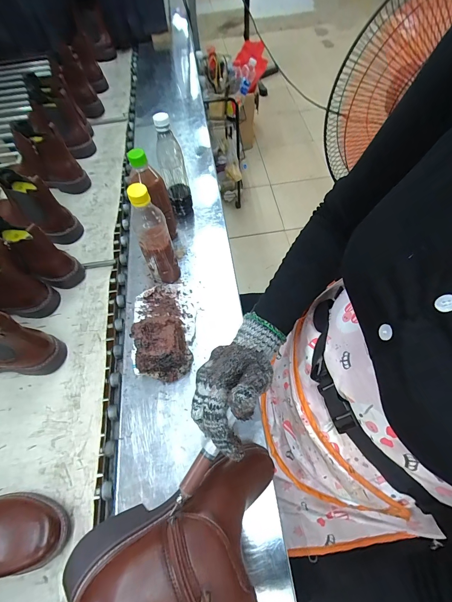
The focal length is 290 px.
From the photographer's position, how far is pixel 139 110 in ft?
3.259

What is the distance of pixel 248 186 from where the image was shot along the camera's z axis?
1712 mm

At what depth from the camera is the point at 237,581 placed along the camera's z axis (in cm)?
24.8

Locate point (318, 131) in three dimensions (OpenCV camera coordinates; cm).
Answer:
(64.9, -118.8, 200.0)

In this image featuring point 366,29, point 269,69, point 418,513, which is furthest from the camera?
point 269,69

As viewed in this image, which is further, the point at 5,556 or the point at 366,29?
the point at 366,29

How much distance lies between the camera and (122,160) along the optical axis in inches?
32.92

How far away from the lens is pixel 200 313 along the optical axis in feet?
1.816

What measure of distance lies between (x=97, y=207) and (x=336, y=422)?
0.743m

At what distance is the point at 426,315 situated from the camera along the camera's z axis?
182 millimetres

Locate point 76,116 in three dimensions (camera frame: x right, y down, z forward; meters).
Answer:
(-0.431, -0.532, 0.823)

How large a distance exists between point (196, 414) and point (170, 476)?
6.78 inches

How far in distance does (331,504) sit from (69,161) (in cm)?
90.0

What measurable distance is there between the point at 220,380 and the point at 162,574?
0.562ft

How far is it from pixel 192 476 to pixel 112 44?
5.478 ft

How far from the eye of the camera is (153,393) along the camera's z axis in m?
0.484

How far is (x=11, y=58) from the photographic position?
3.888 ft

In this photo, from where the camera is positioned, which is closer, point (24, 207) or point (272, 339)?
point (272, 339)

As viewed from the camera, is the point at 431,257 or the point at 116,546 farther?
the point at 116,546

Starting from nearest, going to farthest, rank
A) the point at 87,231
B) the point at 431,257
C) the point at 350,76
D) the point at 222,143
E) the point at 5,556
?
the point at 431,257
the point at 5,556
the point at 350,76
the point at 87,231
the point at 222,143

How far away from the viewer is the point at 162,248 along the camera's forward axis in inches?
20.05

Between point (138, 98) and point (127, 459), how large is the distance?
1.168 m

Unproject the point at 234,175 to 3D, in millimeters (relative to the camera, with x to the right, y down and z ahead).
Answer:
(40, -613, 1392)
